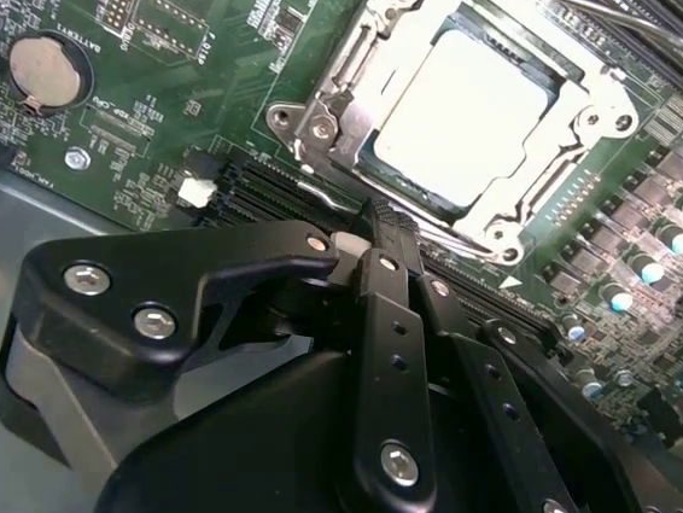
From this vantage point, how far off is pixel (278, 94)? (Unit: metres) -> 0.148 m
Depth of pixel (581, 320) minus depth of pixel (517, 472)? (Unit: metres) -> 0.119 m
What's the camera depth reading for pixel (254, 45)? (Unit: metres) -> 0.142 m
So is pixel (365, 402) further from the camera than 0.047 m, would you say? Answer yes or no. -> yes
Please give distance of pixel (365, 402) from pixel (581, 320). (Unit: metres) -> 0.150 m
which is nearer, pixel (350, 134) or pixel (169, 234) -> pixel (169, 234)
